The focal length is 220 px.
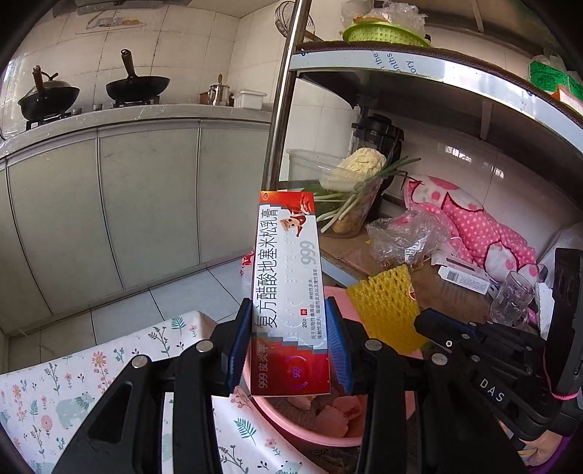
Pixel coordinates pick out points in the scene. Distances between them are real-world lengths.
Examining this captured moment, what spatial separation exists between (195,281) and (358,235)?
82.5 cm

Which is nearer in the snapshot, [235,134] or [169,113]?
[169,113]

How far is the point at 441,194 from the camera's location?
1.626 feet

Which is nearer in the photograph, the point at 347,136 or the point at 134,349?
the point at 134,349

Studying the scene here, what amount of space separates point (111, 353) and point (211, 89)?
1.173 meters

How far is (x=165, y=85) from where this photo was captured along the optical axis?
27.54 inches

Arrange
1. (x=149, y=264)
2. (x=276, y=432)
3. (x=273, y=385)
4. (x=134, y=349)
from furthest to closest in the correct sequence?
(x=149, y=264)
(x=134, y=349)
(x=276, y=432)
(x=273, y=385)

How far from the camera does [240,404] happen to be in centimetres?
18.4

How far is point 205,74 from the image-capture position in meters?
1.012

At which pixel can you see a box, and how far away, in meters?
(288, 288), 0.125 meters

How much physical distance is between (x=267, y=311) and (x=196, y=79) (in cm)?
148.2

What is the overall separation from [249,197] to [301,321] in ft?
3.305

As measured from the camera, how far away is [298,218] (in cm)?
15.2

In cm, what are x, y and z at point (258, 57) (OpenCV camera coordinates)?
(-17.1, -104.7, 89.8)

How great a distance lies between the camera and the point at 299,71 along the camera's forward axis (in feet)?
1.192

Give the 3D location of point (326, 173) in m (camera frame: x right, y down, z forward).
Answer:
(0.069, -0.142, 0.408)

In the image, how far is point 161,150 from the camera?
25.89 inches

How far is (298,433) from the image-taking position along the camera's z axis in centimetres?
14.4
